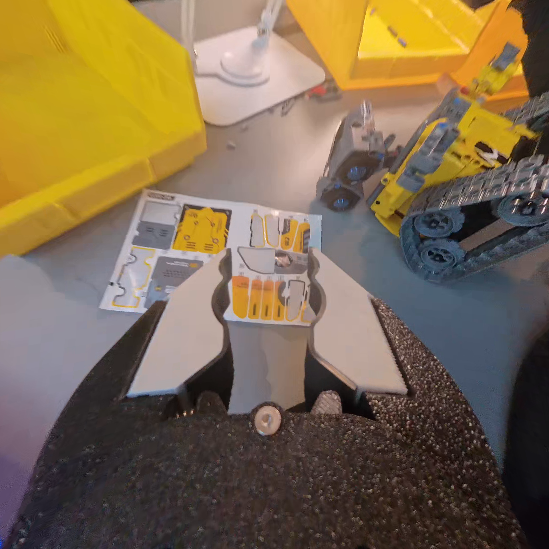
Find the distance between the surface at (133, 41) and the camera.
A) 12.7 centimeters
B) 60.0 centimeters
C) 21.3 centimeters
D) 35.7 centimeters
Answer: C
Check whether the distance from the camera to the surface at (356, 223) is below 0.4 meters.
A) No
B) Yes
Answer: B
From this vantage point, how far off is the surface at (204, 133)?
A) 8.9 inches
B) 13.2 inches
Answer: A
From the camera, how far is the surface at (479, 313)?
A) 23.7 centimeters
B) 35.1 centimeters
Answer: A
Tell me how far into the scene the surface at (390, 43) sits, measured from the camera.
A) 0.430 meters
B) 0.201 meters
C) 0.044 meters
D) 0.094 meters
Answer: A
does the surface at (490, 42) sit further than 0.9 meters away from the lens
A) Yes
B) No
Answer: B
